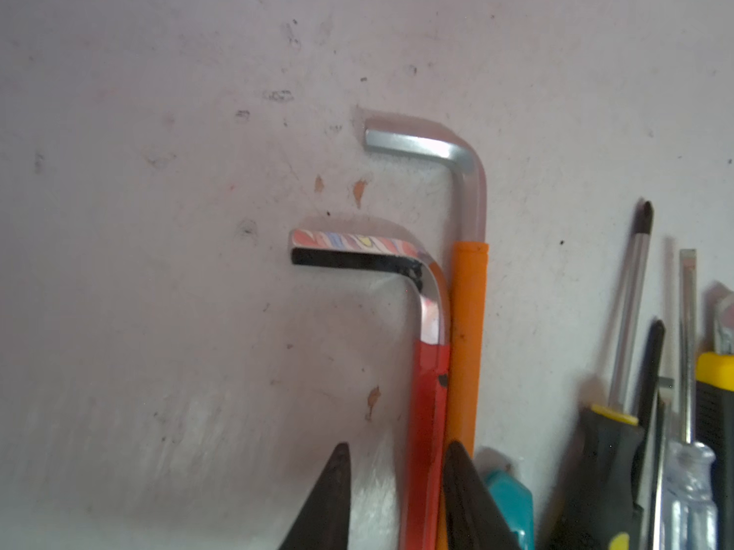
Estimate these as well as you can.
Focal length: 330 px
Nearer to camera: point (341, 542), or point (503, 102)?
point (341, 542)

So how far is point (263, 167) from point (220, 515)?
about 3.9 inches

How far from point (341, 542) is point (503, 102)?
about 5.2 inches

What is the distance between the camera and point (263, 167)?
about 4.0 inches

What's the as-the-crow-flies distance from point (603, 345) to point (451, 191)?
about 3.2 inches

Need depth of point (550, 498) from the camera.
about 4.6 inches

